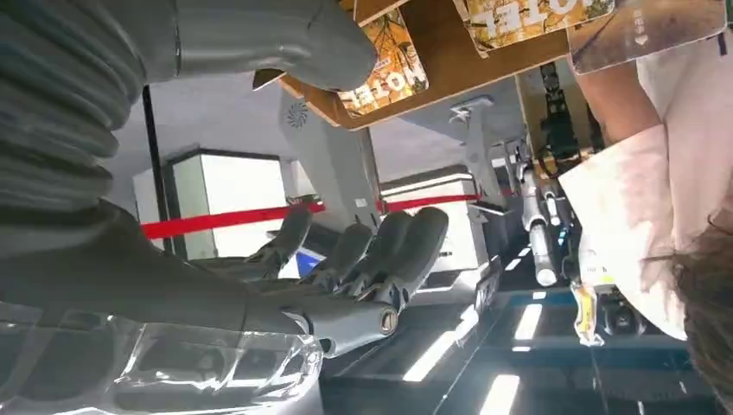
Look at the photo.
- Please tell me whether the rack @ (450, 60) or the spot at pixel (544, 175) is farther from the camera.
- the spot at pixel (544, 175)
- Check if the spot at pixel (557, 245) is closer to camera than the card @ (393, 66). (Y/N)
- N
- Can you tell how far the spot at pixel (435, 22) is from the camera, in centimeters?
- 20.5 cm
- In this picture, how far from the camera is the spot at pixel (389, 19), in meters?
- 0.192 m
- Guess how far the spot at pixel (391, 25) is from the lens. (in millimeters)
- 193 mm
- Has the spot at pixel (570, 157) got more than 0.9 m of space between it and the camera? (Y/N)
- Y
